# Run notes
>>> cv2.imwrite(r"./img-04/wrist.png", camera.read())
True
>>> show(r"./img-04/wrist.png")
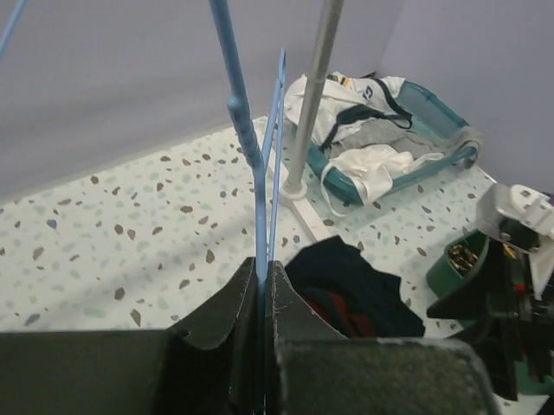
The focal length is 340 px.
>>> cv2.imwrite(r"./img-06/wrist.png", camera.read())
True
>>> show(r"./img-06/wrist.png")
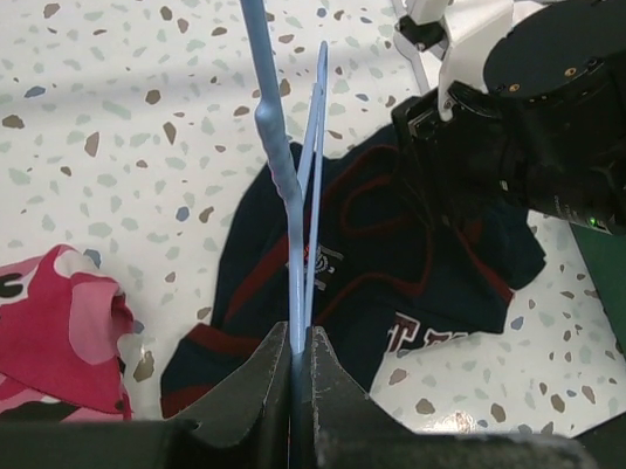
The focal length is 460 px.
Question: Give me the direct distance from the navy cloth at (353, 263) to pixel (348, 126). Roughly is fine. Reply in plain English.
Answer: Around 7 in, point to point.

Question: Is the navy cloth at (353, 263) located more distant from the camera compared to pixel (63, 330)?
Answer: Yes.

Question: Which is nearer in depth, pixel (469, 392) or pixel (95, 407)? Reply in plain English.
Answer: Pixel (95, 407) is in front.

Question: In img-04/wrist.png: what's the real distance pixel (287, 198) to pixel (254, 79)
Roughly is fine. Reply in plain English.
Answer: 11 in or so.

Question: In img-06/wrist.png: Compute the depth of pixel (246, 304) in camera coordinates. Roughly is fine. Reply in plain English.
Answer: 15 in from the camera.

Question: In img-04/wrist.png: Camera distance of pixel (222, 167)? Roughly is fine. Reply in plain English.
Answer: Looks like 26 in.

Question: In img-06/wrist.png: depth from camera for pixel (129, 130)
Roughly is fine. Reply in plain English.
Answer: About 18 in.

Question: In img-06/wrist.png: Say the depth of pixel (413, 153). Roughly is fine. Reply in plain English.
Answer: Maybe 12 in.

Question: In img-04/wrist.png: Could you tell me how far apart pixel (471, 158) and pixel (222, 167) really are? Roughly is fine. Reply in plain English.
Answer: Roughly 20 in in a straight line.

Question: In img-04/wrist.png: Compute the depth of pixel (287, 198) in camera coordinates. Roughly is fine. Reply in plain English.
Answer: Its depth is about 24 in.

